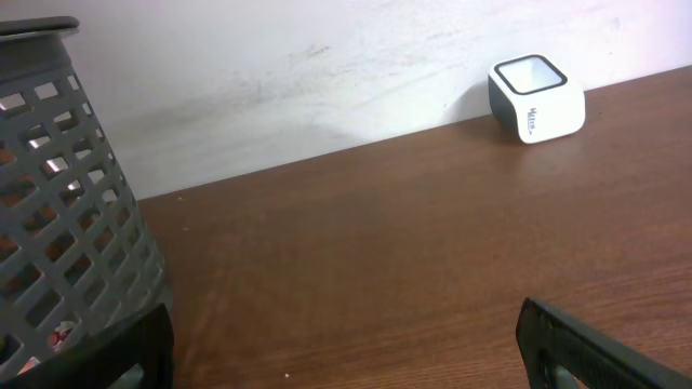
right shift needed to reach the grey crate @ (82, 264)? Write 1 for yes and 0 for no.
0
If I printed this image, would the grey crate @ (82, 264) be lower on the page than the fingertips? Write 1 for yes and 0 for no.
0.
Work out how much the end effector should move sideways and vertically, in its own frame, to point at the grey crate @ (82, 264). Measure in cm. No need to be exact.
Left: 21 cm and down: 10 cm.
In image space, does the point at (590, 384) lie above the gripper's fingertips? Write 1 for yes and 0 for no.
0.
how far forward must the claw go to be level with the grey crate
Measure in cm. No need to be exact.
15 cm.
